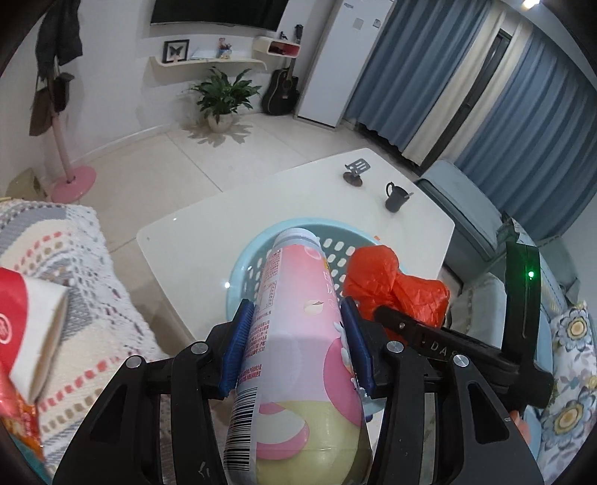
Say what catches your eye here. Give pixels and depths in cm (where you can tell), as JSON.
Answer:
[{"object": "light blue perforated basket", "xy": [246, 268], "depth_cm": 25.0}, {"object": "white table", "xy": [298, 190], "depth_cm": 77.9}, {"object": "knit-covered seat", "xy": [74, 268]}]

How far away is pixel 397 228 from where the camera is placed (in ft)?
2.753

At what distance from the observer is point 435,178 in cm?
129.7

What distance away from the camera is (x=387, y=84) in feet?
6.251

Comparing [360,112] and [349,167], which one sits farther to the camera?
[360,112]

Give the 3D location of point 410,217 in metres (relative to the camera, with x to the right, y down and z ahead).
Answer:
(0.495, -0.133, 0.928)

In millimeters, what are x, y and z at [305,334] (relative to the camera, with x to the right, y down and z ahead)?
(3, 34, 85)

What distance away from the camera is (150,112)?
122.2 cm

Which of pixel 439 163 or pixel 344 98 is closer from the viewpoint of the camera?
pixel 439 163

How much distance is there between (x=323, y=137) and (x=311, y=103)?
0.425 m

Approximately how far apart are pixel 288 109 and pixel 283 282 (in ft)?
8.418

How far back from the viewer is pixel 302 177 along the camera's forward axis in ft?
2.730

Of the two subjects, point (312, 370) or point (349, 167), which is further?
point (349, 167)

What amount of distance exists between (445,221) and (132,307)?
1305 mm

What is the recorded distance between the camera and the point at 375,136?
2.438m

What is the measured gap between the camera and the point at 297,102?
216.0 cm

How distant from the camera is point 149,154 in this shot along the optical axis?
4.086 ft

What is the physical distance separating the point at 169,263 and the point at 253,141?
1477mm
